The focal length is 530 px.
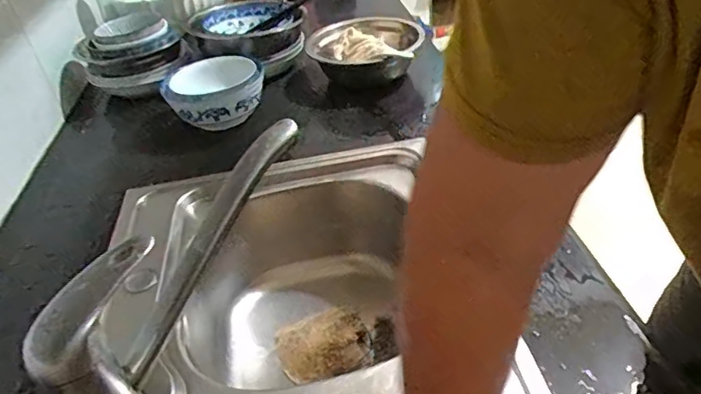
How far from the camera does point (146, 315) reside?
53.5 centimetres

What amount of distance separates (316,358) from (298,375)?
3.3 centimetres

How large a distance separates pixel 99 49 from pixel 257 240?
489mm

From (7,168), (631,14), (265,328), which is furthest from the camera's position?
(7,168)

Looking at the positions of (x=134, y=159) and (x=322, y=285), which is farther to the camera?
(x=134, y=159)

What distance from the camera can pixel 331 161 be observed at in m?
0.697

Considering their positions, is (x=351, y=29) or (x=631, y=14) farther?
(x=351, y=29)

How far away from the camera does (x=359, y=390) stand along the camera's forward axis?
1.432 feet

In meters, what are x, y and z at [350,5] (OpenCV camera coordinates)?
(0.001, -0.478, 1.321)

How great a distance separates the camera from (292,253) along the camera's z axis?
0.723 meters

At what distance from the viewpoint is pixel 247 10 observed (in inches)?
39.36

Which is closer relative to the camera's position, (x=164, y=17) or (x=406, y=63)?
(x=406, y=63)

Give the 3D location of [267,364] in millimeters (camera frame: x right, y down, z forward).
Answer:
(-101, 204, 645)

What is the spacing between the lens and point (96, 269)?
1.274 feet

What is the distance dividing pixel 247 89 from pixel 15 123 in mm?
835

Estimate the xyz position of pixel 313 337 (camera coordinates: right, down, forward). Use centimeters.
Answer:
(-4.1, 15.5, 58.5)

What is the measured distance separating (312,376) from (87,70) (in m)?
0.681

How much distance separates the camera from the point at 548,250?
30.7 centimetres

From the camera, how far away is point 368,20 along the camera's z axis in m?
0.908

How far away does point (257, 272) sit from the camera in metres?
0.727

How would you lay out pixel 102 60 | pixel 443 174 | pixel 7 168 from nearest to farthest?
pixel 443 174 → pixel 102 60 → pixel 7 168

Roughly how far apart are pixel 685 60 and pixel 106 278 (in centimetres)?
37.3

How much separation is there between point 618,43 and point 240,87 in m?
0.612
